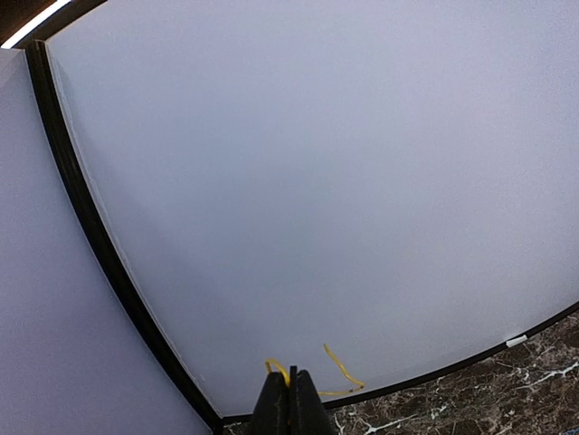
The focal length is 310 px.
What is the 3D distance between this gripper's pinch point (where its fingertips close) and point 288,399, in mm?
14

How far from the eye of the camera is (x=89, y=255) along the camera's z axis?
48.5 centimetres

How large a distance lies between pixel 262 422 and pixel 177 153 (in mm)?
462

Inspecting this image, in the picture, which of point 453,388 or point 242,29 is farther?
point 453,388

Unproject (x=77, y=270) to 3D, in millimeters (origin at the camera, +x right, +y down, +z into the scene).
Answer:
(-346, 88, 443)

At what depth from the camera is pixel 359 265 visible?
1.766ft

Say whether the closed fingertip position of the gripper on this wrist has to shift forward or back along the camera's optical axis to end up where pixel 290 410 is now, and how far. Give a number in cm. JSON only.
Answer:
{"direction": "back", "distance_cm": 2.0}

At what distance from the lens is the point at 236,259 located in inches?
21.01

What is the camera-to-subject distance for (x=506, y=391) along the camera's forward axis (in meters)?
0.485

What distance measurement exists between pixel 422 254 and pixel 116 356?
58.9 cm

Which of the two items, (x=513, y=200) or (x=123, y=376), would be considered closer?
(x=123, y=376)

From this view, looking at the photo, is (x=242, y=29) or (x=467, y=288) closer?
(x=242, y=29)

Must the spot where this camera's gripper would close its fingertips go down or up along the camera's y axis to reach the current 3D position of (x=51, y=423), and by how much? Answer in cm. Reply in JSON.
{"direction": "down", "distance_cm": 22.1}

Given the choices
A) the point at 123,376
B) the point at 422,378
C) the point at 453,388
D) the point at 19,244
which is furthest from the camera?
the point at 422,378

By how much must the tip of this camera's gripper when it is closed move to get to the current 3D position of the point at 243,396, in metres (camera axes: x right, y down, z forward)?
(-0.094, 0.372, 0.568)

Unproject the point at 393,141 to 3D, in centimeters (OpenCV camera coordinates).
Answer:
(17.9, -12.2, 46.4)

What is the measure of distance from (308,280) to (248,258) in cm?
11.5

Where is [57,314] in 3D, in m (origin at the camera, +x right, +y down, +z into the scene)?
(-0.338, 0.145, 0.368)

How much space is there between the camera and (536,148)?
0.459 meters

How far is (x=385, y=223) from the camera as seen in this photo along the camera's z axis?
51.1cm

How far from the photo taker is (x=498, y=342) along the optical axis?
2.031 ft

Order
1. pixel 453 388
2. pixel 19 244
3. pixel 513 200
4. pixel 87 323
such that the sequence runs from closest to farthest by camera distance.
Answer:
pixel 19 244
pixel 87 323
pixel 513 200
pixel 453 388

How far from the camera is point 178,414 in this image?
581 mm

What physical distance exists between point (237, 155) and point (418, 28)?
0.358m

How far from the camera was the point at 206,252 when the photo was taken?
0.529m

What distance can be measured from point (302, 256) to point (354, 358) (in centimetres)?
27.9

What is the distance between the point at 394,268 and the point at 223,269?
312 mm
